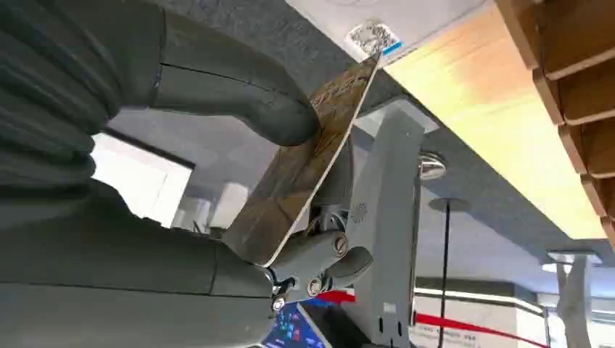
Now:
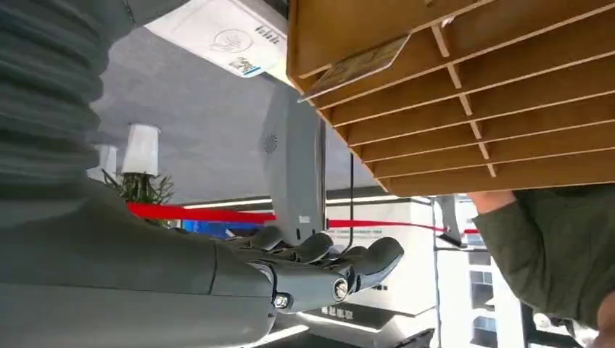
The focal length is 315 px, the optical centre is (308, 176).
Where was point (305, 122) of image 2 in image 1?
[400, 193]
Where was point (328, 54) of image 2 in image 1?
out of view
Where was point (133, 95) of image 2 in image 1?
[232, 154]
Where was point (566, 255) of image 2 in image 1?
out of view
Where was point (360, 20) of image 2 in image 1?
out of view
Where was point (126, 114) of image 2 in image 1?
[224, 172]
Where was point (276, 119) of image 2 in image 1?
[367, 187]
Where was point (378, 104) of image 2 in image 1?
out of view
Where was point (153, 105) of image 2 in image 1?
[248, 165]
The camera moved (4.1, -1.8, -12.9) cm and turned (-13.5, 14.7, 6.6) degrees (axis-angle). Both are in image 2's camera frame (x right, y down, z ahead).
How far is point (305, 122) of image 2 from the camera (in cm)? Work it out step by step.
In image 1: (400, 193)
Lens distortion: small
With the camera's turn undone = (400, 193) rotated by (13.5, -14.7, -6.6) degrees = (314, 113)
Disparity in x = 314 - 305 = 9 px, too small to triangulate
Estimated depth ≈ 147.5 cm
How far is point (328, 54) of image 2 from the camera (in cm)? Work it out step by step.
In image 1: out of view, so can't triangulate
Estimated depth ≈ 21.0 cm
